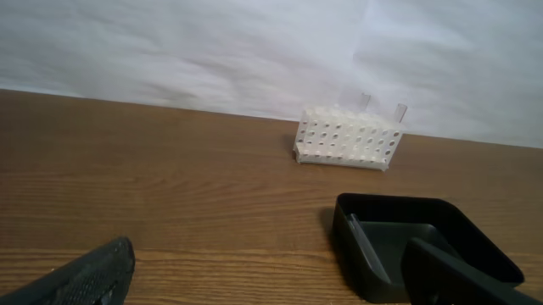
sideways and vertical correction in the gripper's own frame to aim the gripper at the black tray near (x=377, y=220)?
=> right 15.0 centimetres and down 18.2 centimetres
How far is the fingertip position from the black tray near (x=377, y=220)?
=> 33.4 centimetres
